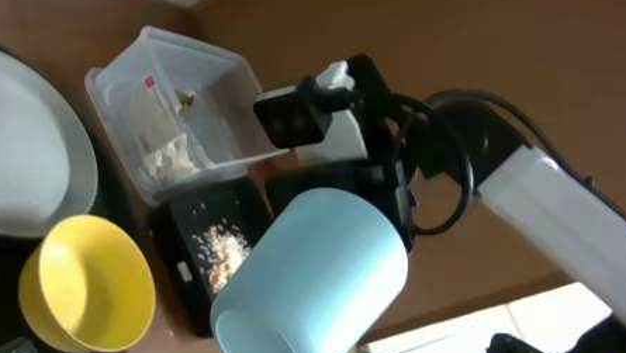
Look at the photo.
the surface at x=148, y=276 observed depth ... 41.7 cm
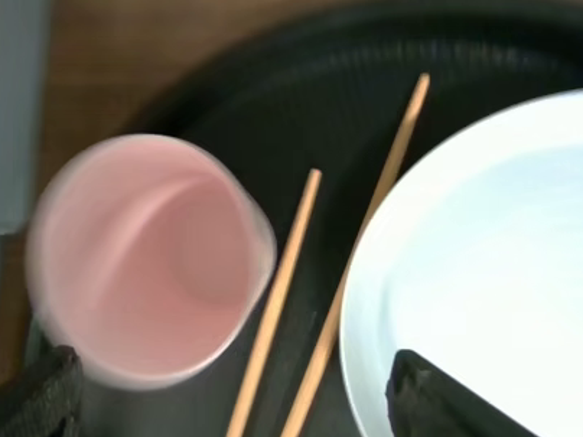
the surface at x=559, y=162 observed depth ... 20.6 cm
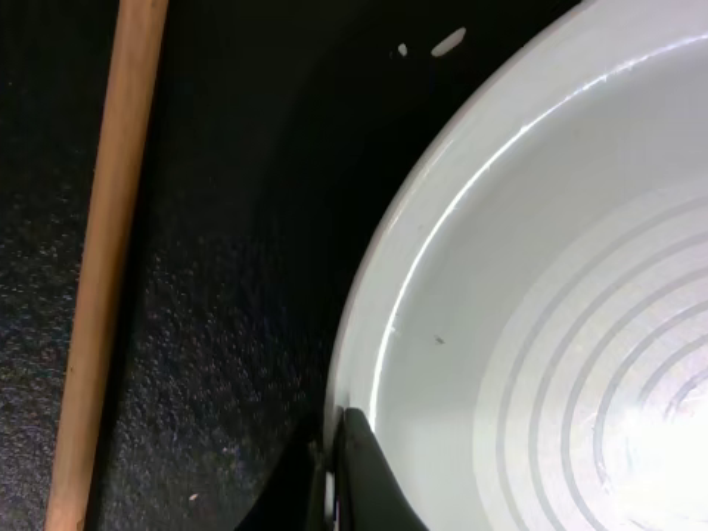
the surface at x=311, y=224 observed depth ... 9.4 cm
